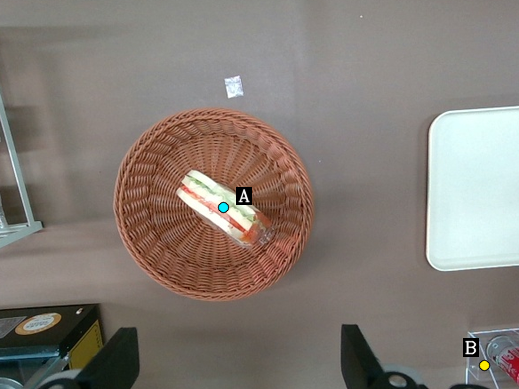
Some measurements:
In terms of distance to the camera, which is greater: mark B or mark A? mark B
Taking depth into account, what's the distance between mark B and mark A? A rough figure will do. 57 centimetres
